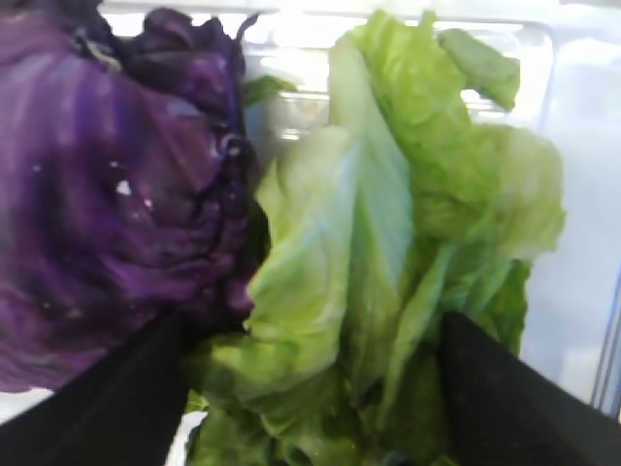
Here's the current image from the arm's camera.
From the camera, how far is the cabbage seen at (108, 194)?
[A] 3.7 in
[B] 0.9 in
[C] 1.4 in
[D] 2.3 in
A
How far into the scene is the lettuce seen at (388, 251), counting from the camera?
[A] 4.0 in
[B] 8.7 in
A
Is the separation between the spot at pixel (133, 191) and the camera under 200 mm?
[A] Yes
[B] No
A
